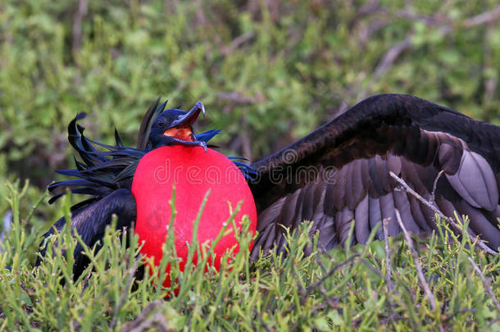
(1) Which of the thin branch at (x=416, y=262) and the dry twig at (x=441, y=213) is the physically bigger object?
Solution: The dry twig
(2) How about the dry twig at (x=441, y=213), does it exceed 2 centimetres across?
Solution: No
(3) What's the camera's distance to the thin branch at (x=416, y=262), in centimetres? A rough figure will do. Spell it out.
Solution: One hundred twenty centimetres
